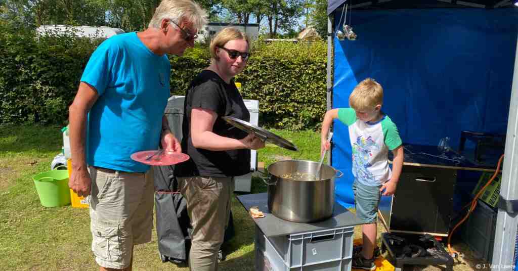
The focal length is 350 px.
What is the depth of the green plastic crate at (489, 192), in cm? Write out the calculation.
Opposite edges: (500, 173), (492, 207)
Real size ≈ 31.3 cm
Size in pixels = √((500 - 492)² + (207 - 173)²) = 35 px
Distance from the camera = focal length · real size / size in pixels = 350 · 31.3 / 35 = 313.0 cm
